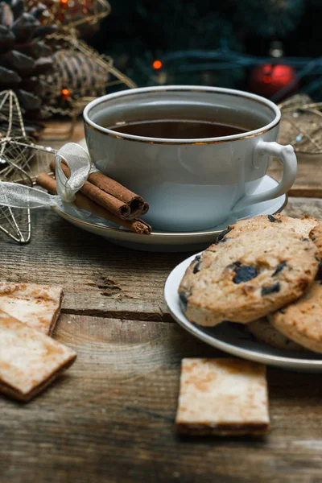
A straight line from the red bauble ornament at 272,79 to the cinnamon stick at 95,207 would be 43.3cm long.
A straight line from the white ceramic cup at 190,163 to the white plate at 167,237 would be 4.4cm long.
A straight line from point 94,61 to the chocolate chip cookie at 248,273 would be 36.1cm long.
